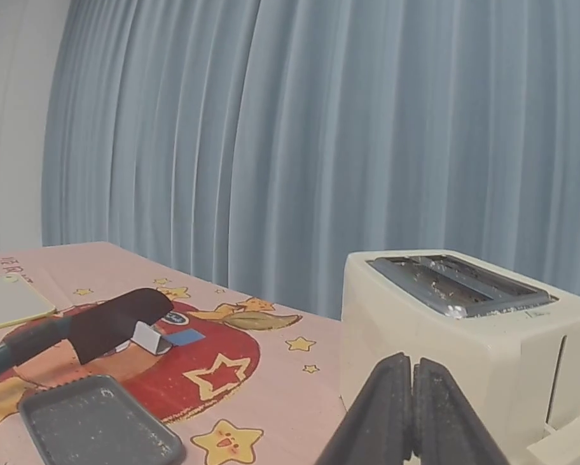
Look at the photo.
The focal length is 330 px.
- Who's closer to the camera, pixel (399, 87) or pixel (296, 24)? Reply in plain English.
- Looking at pixel (399, 87) and pixel (296, 24), what sits nearer the lens is pixel (399, 87).
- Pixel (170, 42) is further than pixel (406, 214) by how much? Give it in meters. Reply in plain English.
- Pixel (170, 42) is more remote from the camera than pixel (406, 214) by 0.680 metres.
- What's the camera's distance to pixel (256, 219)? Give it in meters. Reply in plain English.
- The distance between the lens and pixel (256, 219) is 1.311 metres.
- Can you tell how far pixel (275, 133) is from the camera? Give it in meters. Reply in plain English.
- The photo places pixel (275, 133) at a depth of 1.256 metres.
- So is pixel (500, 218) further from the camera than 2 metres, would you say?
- nope
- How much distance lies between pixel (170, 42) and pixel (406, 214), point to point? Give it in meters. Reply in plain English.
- A straight line from pixel (170, 42) to pixel (406, 214) would be 1.545 metres long.
